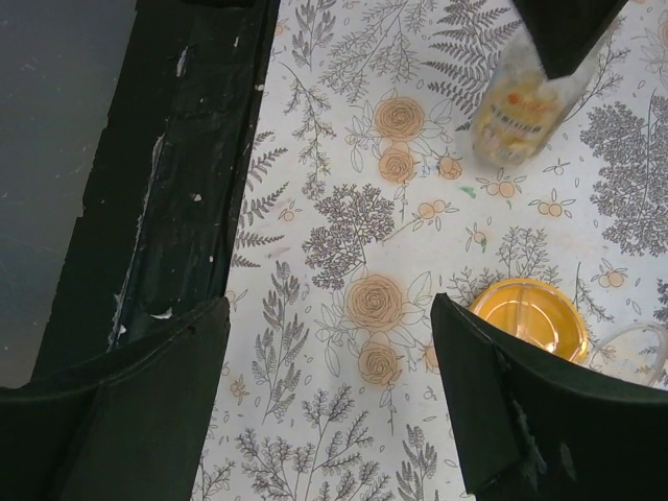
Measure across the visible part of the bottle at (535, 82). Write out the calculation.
Actual span ≈ 5.0 cm
Edges: (497, 63), (576, 103)
Apparent span = sqrt((576 - 497)^2 + (103 - 63)^2) = 89 px
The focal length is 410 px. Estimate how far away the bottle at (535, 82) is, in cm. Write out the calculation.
Depth = focal length * actual span / apparent span = 410 * 5.0 / 89 = 23.0 cm
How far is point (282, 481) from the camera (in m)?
0.260
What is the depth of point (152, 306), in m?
0.301
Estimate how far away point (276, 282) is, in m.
0.295
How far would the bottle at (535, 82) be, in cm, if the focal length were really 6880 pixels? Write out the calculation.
Depth = focal length * actual span / apparent span = 6880 * 5.0 / 89 = 386.5 cm
